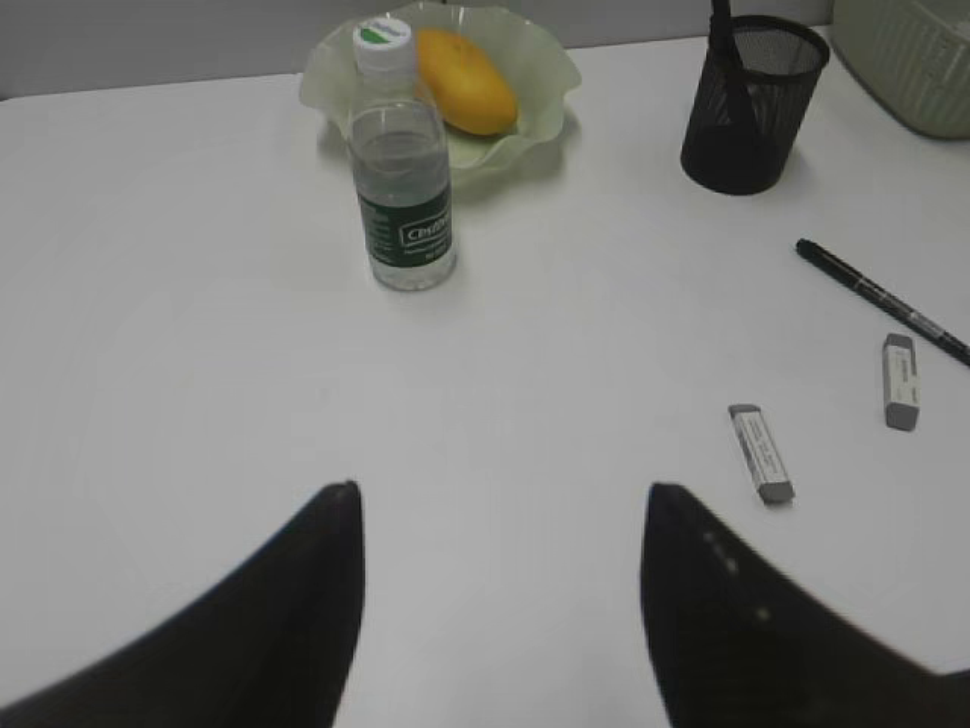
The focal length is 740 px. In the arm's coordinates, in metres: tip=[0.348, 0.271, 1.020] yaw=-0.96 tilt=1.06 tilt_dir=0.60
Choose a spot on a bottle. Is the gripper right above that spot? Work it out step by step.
Bottle: pixel (399, 147)
Where the gripper would land: below the image
Error right in the image ~ -0.051 m
Error up in the image ~ 0.300 m
Image right, in the arm's axes = (cos(yaw), sin(yaw)) = (cos(-0.96), sin(-0.96)) = (0.574, -0.819)
Image up, in the arm's axes = (-sin(yaw), cos(yaw)) = (0.819, 0.574)
Move = error right * image right + error up * image up = -0.051 * (0.574, -0.819) + 0.300 * (0.819, 0.574) = (0.216, 0.214) m
New position = tip + move = (0.348, 0.271) + (0.216, 0.214) = (0.564, 0.485) m
Distance to move = sqrt(0.216**2 + 0.214**2) = 0.304 m
Lined up (within 0.02 m)? 0.304 >= 0.02, so no
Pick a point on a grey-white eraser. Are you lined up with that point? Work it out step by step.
Grey-white eraser: pixel (901, 382)
Where the gripper would land: below the image
Error right in the image ~ 0.244 m
Error up in the image ~ 0.215 m
Image right, in the arm's axes = (cos(yaw), sin(yaw)) = (cos(-0.96), sin(-0.96)) = (0.574, -0.819)
Image up, in the arm's axes = (-sin(yaw), cos(yaw)) = (0.819, 0.574)
Move = error right * image right + error up * image up = 0.244 * (0.574, -0.819) + 0.215 * (0.819, 0.574) = (0.316, -0.076) m
New position = tip + move = (0.348, 0.271) + (0.316, -0.076) = (0.664, 0.195) m
Distance to move = sqrt(0.316**2 + (-0.076)**2) = 0.325 m
Lined up (within 0.02 m)? 0.325 >= 0.02, so no
